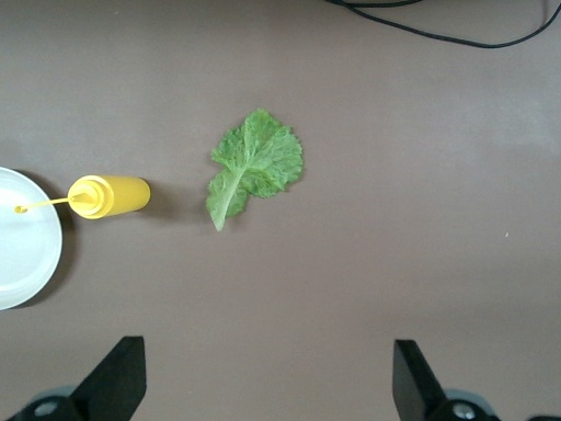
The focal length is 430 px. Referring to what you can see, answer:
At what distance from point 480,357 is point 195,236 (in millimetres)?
453

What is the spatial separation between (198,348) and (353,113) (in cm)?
40.4

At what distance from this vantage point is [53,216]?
59.7 centimetres

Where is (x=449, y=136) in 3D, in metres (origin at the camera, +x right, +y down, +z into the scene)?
(0.245, -0.107, 0.599)

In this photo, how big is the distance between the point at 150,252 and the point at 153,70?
258mm

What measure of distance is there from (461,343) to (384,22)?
0.481m

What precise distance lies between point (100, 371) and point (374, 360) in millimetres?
552

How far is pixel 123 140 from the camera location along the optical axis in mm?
607

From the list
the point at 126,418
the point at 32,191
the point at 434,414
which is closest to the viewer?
the point at 434,414

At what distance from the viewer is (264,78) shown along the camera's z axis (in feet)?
1.965

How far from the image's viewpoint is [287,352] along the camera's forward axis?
24.42 inches

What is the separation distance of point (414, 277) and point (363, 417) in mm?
218

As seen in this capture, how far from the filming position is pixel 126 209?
0.540 metres

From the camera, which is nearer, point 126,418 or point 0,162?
point 126,418

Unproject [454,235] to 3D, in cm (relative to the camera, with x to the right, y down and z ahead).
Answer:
(25.3, 3.6, 60.7)

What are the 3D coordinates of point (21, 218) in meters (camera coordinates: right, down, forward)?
(-0.363, 0.011, 0.608)

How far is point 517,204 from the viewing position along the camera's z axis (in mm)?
602

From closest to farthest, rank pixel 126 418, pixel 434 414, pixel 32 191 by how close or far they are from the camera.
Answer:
pixel 434 414 < pixel 126 418 < pixel 32 191

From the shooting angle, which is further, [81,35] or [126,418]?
[81,35]

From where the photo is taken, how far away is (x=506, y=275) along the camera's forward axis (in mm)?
608

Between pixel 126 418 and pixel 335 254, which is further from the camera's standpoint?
pixel 335 254

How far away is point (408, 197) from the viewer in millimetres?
605

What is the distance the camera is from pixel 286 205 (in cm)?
60.9
